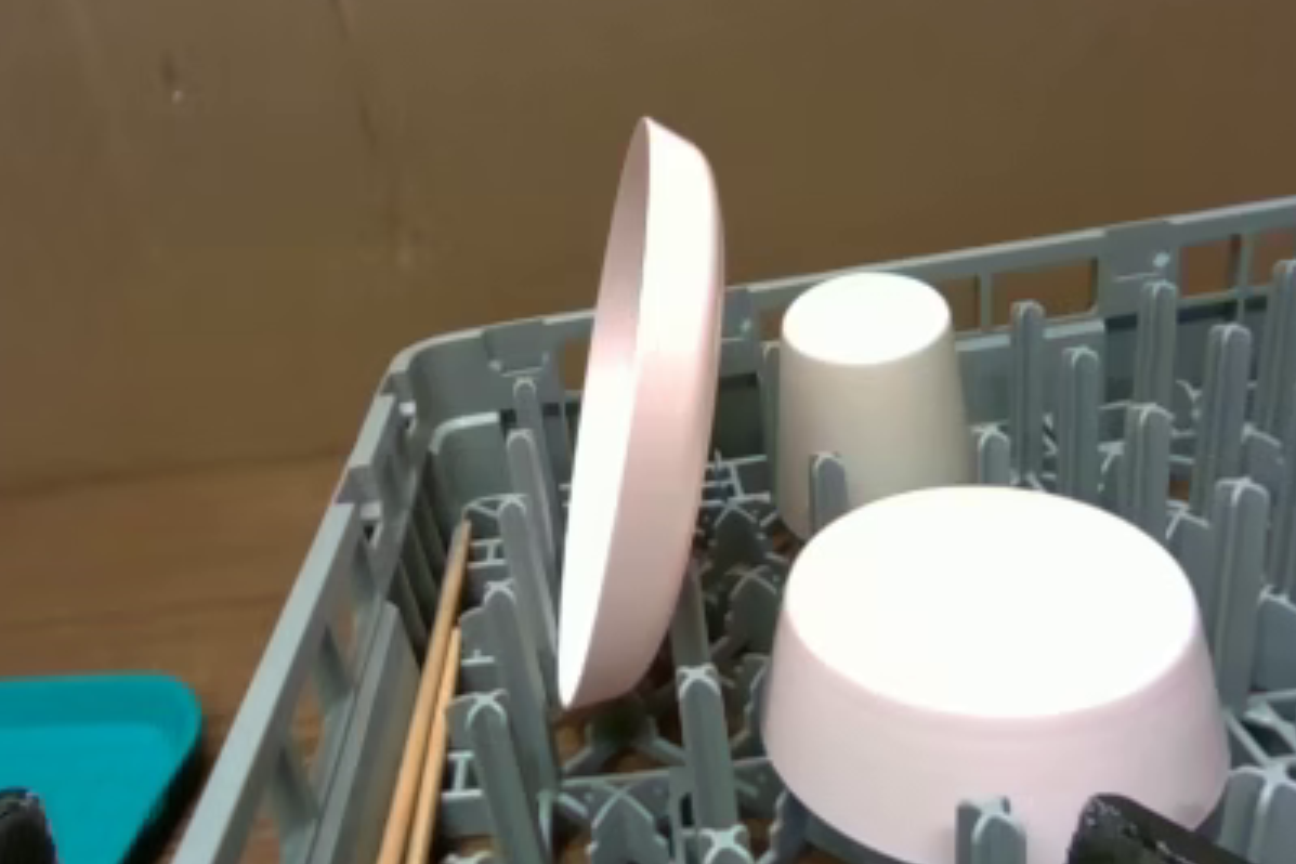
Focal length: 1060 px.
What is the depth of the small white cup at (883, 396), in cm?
35.9
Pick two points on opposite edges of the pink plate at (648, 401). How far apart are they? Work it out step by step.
Physical size ~ 15.2 cm
Edges: (603, 698), (687, 143)
Size in pixels = sqrt((687 - 603)**2 + (698 - 143)**2) = 561 px
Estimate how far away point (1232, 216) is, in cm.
46.0
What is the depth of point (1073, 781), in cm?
22.9
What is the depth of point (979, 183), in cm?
55.5
